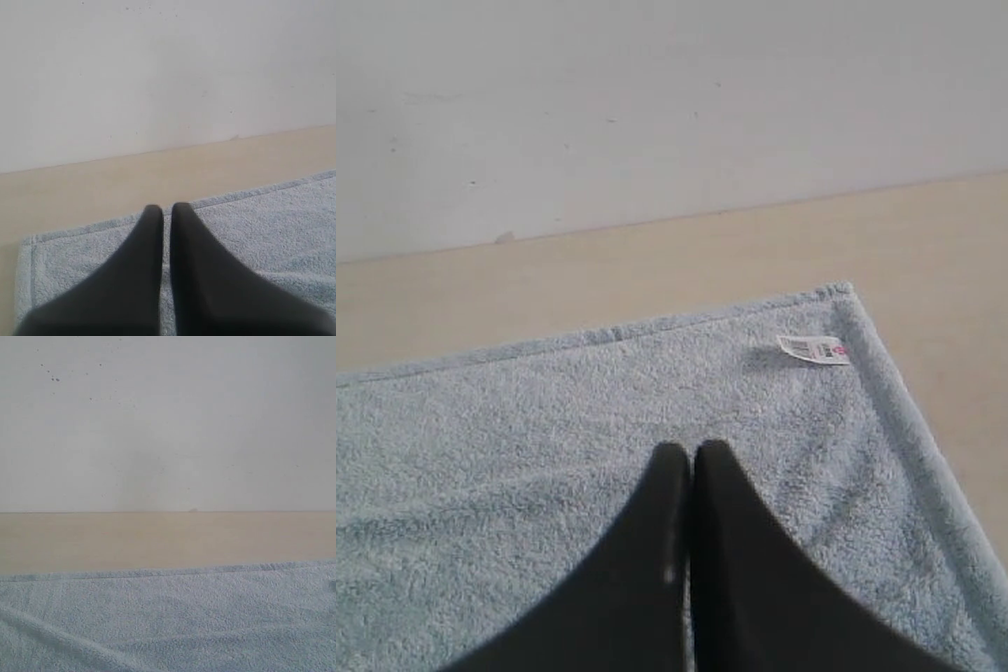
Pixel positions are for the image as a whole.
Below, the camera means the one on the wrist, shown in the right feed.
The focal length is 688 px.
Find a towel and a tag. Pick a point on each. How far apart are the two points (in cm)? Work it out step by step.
Towel: at (460, 447), depth ≈ 42.6 cm
Tag: at (813, 349), depth ≈ 46.5 cm
Offset in the image plane ≈ 23.2 cm
Depth offset = 46.5 - 42.6 = 3.9 cm
Total distance = √(offset in the image plane² + depth offset²) = √(23.2² + 3.9²) = 23.5 cm
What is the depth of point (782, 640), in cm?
6.3
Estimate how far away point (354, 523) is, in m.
0.385
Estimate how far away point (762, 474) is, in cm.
36.7
